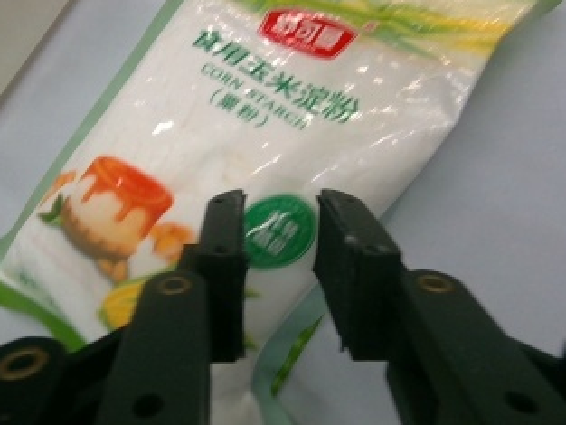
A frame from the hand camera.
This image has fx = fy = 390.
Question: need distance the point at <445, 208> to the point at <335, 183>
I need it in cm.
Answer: Around 5.1 centimetres.

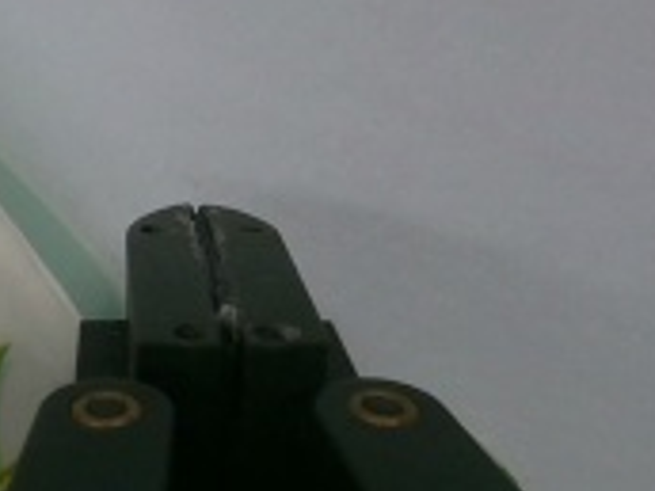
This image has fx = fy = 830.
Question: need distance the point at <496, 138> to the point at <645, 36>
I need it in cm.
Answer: Around 2.7 centimetres.

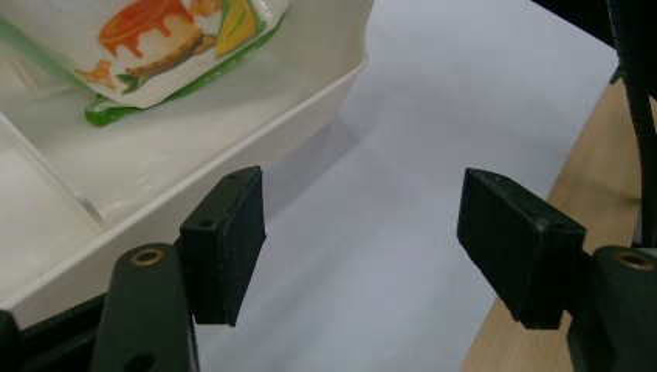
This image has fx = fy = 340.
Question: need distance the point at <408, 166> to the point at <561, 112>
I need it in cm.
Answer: Around 19.4 centimetres.

